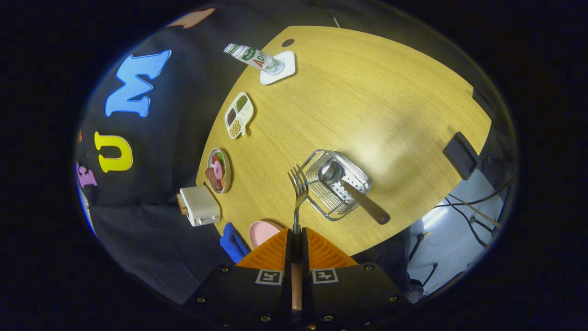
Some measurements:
Operator: What is the distance between the camera and the wooden table located at <367, 105>, in m? Number only.
Robot: 0.25
Operator: Looking at this photo, what's the depth of the pink plate located at <262, 232>, in m? Number only.
Robot: 0.43
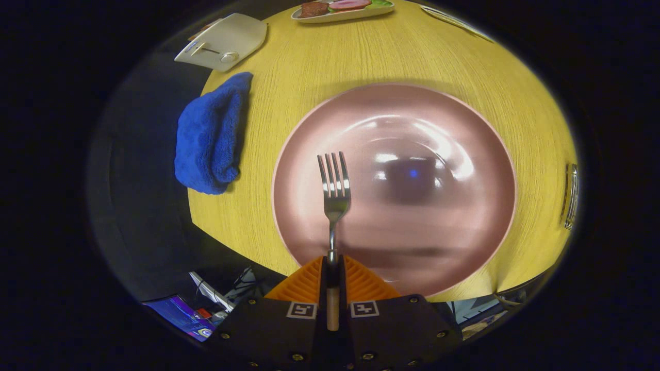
Operator: What is the distance between the camera and the plate located at <319, 144>, in m? Number only.
Robot: 0.14
Operator: Looking at this photo, what's the depth of the fork located at <334, 190>, in m? Number only.
Robot: 0.14
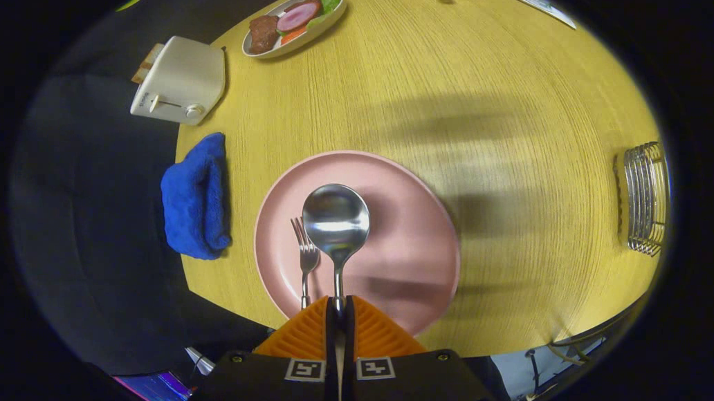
Operator: What is the distance between the camera and the pink plate located at <409, 257>, in m? Number only.
Robot: 0.18
Operator: Looking at this photo, what's the depth of point <447, 150>, in m? Number only.
Robot: 0.18
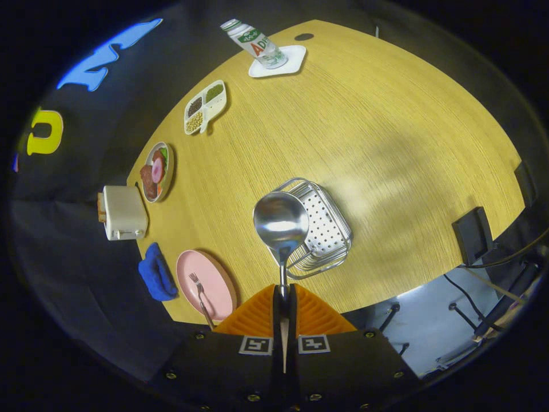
Operator: What is the distance between the camera and the blue cloth located at <156, 273>, in m? Number only.
Robot: 0.45
Operator: Looking at this photo, what's the depth of the wooden table located at <384, 143>, in m? Number only.
Robot: 0.23
